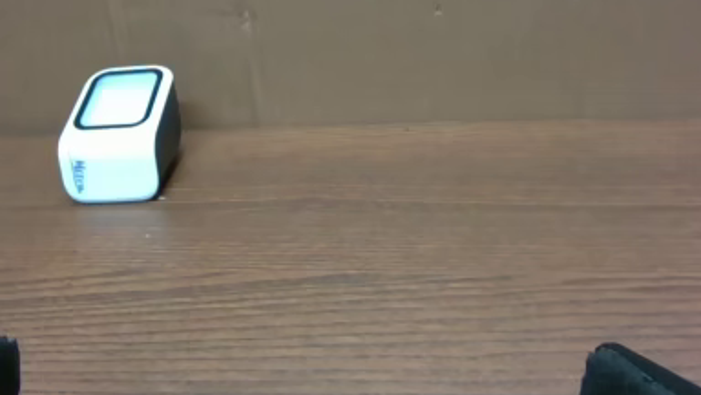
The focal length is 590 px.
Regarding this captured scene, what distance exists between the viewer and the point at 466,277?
0.406m

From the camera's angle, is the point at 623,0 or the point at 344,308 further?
the point at 623,0

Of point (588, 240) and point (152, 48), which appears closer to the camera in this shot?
point (588, 240)

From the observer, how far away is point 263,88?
619 mm

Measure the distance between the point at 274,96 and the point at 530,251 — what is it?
31.9cm

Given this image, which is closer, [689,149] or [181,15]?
[689,149]

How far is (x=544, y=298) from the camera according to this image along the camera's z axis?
383 millimetres

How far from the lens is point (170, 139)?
55.2cm

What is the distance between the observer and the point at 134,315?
0.388 metres

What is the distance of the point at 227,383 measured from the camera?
33.6 cm

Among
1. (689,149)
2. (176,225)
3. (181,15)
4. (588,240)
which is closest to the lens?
(588,240)

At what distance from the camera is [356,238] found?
450 millimetres

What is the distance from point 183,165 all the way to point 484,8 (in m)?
0.327

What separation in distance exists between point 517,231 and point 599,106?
225mm

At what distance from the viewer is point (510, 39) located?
0.572m

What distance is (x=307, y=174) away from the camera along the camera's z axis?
54.1 centimetres

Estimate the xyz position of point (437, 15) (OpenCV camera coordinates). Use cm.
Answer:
(8.3, -17.5, 56.6)

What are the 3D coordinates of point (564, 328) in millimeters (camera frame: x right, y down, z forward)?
(124, 75, 362)

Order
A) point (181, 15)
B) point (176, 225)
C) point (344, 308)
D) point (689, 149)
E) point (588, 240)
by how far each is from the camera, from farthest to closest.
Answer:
point (181, 15) → point (689, 149) → point (176, 225) → point (588, 240) → point (344, 308)

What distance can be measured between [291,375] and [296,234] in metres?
0.141

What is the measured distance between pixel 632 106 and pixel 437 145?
19.7 centimetres

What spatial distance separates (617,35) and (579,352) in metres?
0.343

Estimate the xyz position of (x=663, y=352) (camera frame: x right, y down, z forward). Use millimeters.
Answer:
(169, 83, 342)
